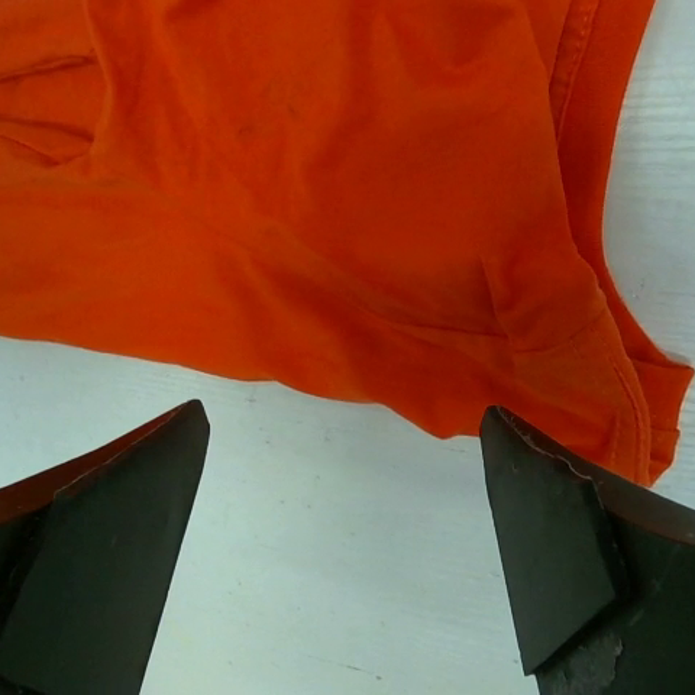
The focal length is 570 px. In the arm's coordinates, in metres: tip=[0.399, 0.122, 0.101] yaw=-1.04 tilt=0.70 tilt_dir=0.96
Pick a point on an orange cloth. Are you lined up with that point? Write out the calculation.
Orange cloth: pixel (335, 199)
Going straight down, the gripper lands at: (420, 349)
Error right in the picture ≈ -0.029 m
Error up in the picture ≈ 0.057 m
Picture right, in the arm's axes = (cos(yaw), sin(yaw)) = (cos(-1.04), sin(-1.04)) = (0.506, -0.862)
Picture up, in the arm's axes = (-sin(yaw), cos(yaw)) = (0.862, 0.506)
Move = error right · picture right + error up · picture up = -0.029 · (0.506, -0.862) + 0.057 · (0.862, 0.506) = (0.034, 0.054) m
Target = tip + move = (0.399, 0.122) + (0.034, 0.054) = (0.433, 0.176) m
Distance to move = √(0.034² + 0.054²) = 0.064 m
Lined up (within 0.02 m)? 0.064 ≥ 0.02, so no
